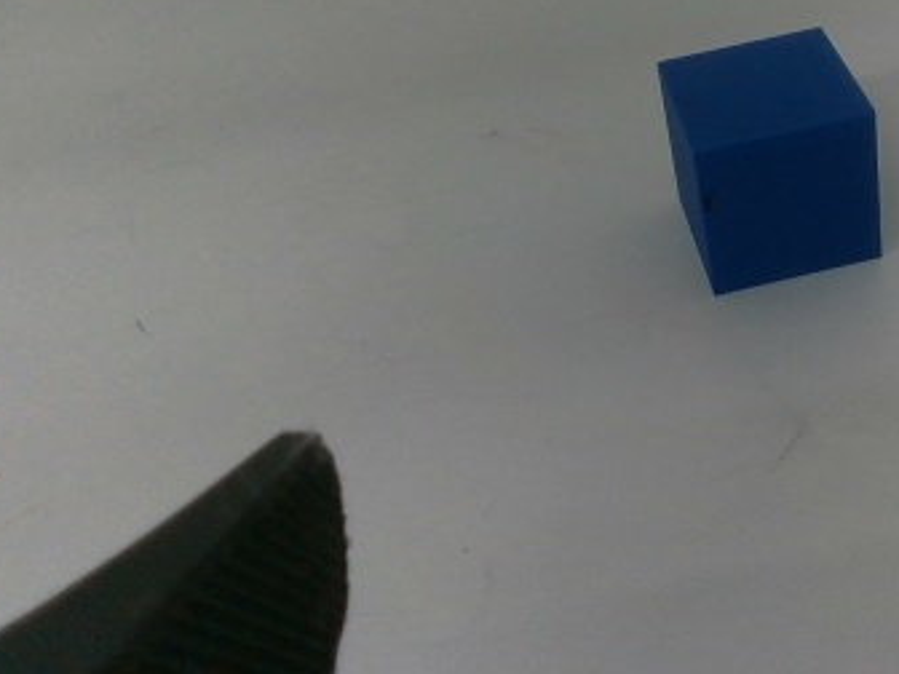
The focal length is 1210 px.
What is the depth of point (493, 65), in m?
0.481
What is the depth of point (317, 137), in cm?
45.6
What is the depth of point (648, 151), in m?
0.415
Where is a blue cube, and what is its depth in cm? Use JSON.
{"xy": [769, 110], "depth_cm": 32.8}
